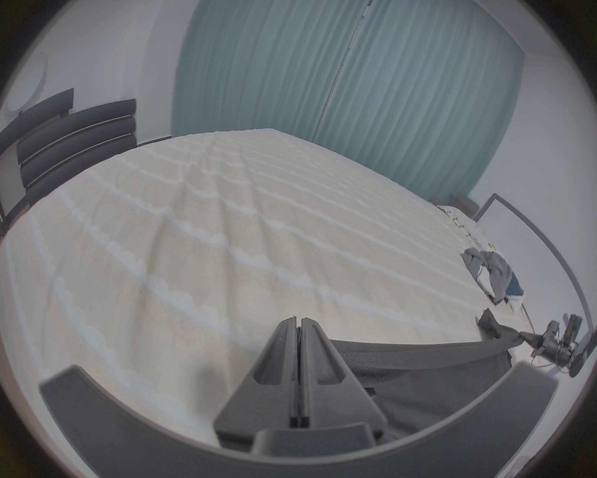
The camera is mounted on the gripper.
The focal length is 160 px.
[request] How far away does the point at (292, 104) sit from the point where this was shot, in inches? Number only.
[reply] 46.0
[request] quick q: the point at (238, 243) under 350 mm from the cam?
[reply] Yes.
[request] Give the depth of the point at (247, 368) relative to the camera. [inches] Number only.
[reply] 3.9
